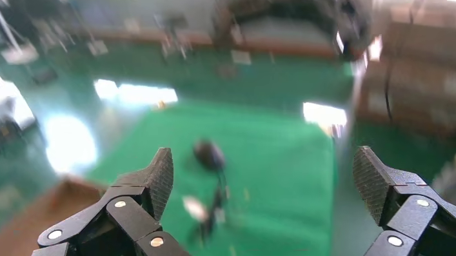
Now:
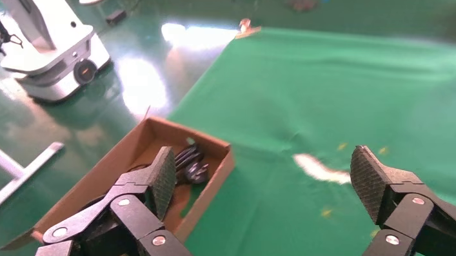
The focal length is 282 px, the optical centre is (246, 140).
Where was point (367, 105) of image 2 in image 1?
[243, 164]
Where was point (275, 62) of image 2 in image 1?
[179, 131]
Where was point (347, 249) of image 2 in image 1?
out of view
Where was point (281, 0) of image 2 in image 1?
[209, 70]
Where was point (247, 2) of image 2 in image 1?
[178, 69]
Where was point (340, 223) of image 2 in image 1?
[211, 251]
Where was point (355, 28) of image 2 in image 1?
[270, 95]
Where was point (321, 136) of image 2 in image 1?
[206, 188]
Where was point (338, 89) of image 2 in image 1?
[224, 153]
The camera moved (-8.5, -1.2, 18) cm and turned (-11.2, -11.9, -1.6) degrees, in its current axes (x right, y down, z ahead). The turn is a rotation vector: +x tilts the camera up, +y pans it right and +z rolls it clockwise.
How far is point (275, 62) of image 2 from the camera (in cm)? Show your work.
In image 1: (179, 131)
Lens distortion: small
Corrected for the turn = (179, 131) rotated by (11.2, 11.9, 1.6) degrees = (239, 75)
Parallax in x = 239 - 275 = -36 px
Pixels from centre = 239 - 246 = -7 px
Depth = (focal length · move right - pixels from centre · move ahead) / parallax = (282 · (-8.5) - (-7) · 18) / (-36) = (-2397 - (-126)) / (-36) = -2271 / (-36) = 63.1 cm
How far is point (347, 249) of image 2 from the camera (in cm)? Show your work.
In image 1: out of view, so can't triangulate
Depth by eye ≈ 36.3 cm
